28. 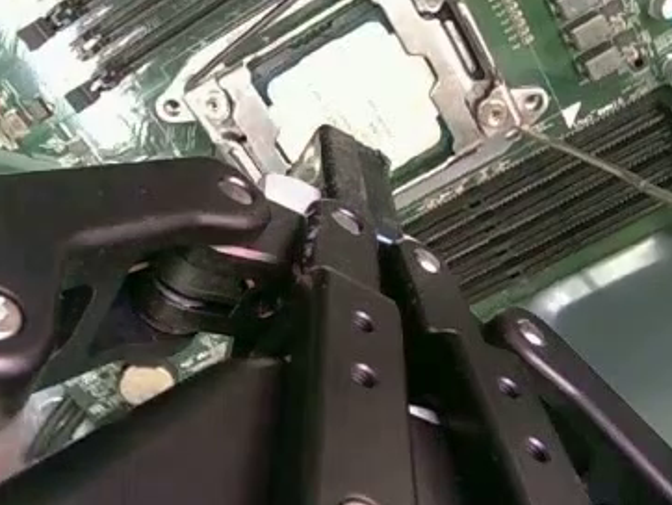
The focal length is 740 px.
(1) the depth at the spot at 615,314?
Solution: Close to 24.2 cm.
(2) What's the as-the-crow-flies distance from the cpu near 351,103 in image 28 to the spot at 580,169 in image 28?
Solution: About 7.9 cm, straight-line.
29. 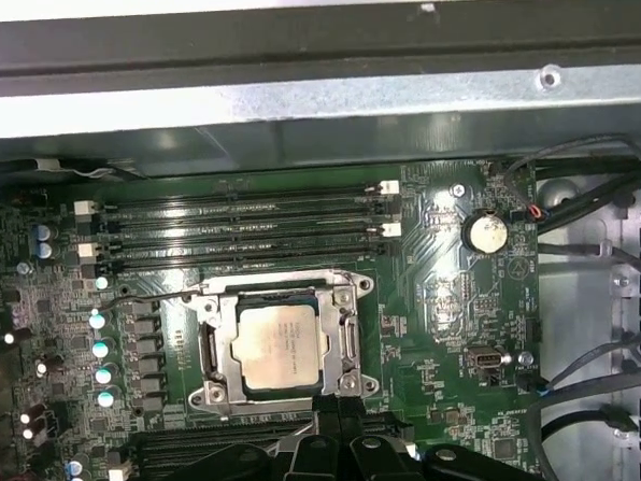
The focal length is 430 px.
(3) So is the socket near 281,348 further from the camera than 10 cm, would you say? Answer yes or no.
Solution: yes
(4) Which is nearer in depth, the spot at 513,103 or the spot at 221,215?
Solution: The spot at 513,103 is in front.
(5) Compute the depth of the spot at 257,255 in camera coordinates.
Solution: Roughly 22.5 cm from the viewpoint.
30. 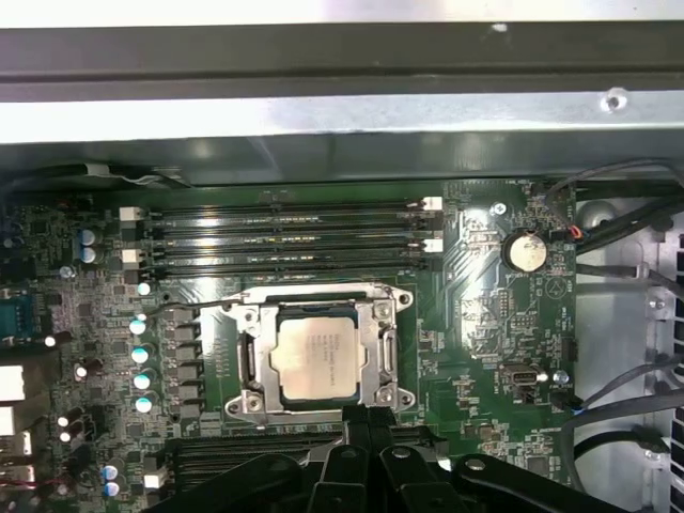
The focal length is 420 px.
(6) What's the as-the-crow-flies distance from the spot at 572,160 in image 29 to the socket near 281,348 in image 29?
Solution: Around 19.8 cm, point to point.
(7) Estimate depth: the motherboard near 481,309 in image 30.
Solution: 23.4 cm from the camera.
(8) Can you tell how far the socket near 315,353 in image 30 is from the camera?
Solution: Its depth is about 22.3 cm.
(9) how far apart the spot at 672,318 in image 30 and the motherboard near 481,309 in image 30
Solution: I'd say 11.9 cm.
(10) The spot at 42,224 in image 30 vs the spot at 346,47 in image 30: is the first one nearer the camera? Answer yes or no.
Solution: no
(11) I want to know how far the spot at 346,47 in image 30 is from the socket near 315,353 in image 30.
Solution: It's about 17.3 cm.
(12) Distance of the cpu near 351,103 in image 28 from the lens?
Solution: Maybe 21.7 cm.
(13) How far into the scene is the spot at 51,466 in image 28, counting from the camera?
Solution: The spot at 51,466 in image 28 sits about 6.4 cm away.
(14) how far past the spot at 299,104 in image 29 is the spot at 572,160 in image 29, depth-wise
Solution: Around 17.3 cm deeper.
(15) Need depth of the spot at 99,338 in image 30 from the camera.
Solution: Estimated at 22.6 cm.
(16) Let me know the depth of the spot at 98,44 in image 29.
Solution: Around 7.1 cm.
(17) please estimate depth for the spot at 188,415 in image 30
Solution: 22.5 cm from the camera.
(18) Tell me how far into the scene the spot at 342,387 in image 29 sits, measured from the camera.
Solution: It's about 22.7 cm away.
